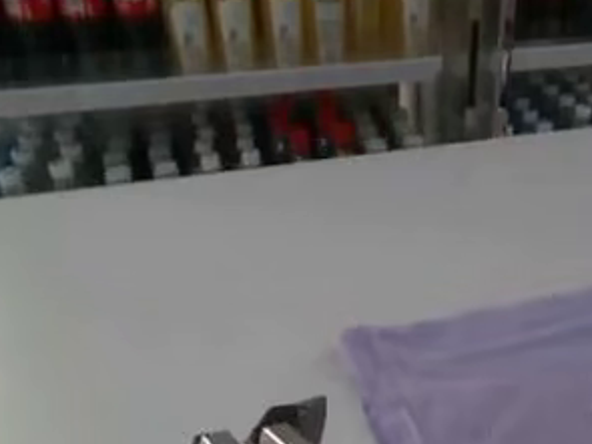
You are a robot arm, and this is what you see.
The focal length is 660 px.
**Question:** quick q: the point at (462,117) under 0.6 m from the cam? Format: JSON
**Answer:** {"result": false}

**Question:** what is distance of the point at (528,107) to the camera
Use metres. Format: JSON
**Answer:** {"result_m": 1.312}

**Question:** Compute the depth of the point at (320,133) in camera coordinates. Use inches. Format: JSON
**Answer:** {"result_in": 47.7}

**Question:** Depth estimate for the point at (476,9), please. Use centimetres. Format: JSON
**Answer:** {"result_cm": 100.7}

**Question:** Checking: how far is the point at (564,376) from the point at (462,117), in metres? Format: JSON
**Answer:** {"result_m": 0.800}

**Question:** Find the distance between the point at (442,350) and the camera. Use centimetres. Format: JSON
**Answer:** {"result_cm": 38.6}

